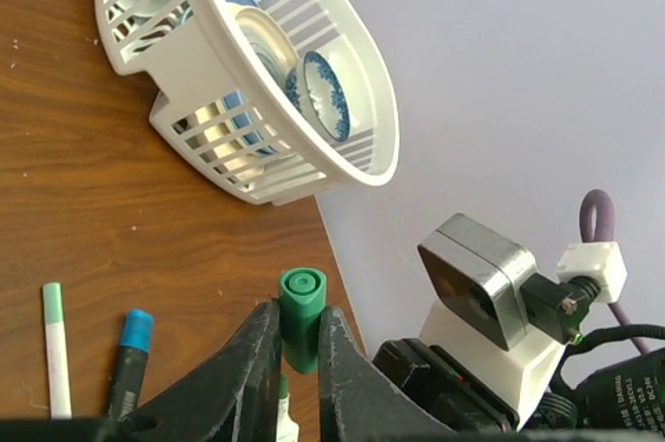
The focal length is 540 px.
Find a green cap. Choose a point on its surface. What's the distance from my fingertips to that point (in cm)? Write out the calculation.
Where the fingertips would meet: at (299, 317), depth ~ 14.8 cm
Green cap: at (303, 285), depth ~ 13.6 cm
Forward = object depth - fingertip depth = 13.6 - 14.8 = -1.2 cm
Right of the fingertips ~ 0.2 cm
Down from the fingertips ~ -1.0 cm
Straight-line distance = sqrt(forward**2 + right**2 + down**2) = sqrt((-1.2)**2 + 0.2**2 + (-1.0)**2) = 1.6 cm
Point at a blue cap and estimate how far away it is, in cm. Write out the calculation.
Location: (137, 326)
Edges: (134, 346), (142, 311)
Apparent size = sqrt((142 - 134)**2 + (346 - 311)**2) = 36 px
Actual size ~ 3.0 cm
Distance from the camera = focal length * actual size / apparent size = 540 * 3.0 / 36 = 45.0 cm
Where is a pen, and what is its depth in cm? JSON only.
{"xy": [132, 358], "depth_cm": 43.0}
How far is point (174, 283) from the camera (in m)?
0.517
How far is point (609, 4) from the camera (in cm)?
68.7
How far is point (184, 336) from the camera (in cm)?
50.6
